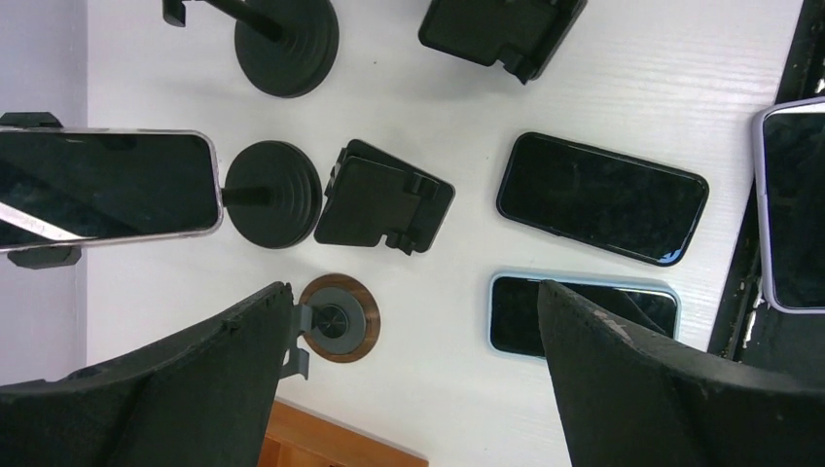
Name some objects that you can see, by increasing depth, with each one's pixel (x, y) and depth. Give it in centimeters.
- black phone stand: [35, 258], 24.0 cm
- black smartphone: [58, 187], 24.8 cm
- black phone stand: [524, 35], 28.3 cm
- black smartphone: [789, 141], 29.4 cm
- black phone stand: [372, 194], 31.9 cm
- black smartphone: [650, 212], 32.6 cm
- black smartphone: [514, 328], 37.0 cm
- black phone stand: [284, 48], 40.1 cm
- black phone stand: [271, 195], 42.5 cm

